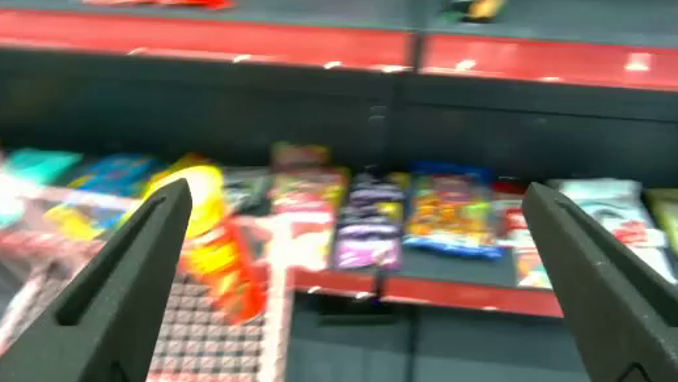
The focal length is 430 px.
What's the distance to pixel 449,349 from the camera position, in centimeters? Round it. about 106 cm
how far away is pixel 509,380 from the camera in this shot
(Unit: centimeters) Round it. about 102 cm
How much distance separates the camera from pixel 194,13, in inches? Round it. about 20 in
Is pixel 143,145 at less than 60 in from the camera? yep
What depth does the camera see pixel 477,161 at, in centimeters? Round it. about 93 cm
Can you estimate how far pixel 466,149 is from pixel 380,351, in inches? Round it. about 21 in
